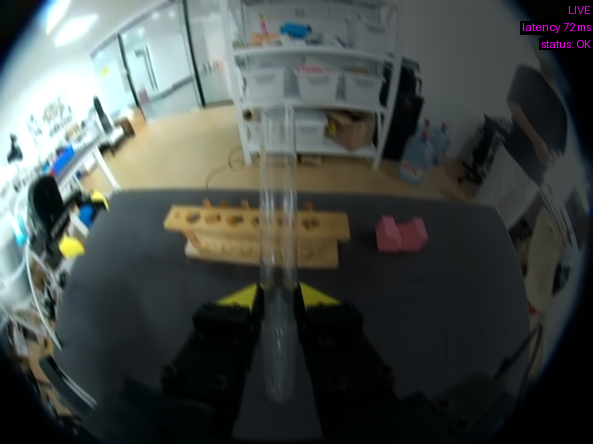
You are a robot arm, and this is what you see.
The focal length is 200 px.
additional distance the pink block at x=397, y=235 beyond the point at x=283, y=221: 0.17 m
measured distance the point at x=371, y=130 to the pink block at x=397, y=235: 1.46 m
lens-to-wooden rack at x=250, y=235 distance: 0.23 m
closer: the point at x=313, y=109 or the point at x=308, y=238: The point at x=308, y=238
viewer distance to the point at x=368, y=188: 1.44 m
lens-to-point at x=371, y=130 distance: 1.40 m
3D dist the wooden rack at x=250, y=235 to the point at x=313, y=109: 1.57 m
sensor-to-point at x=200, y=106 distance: 2.91 m
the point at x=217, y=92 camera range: 2.79 m
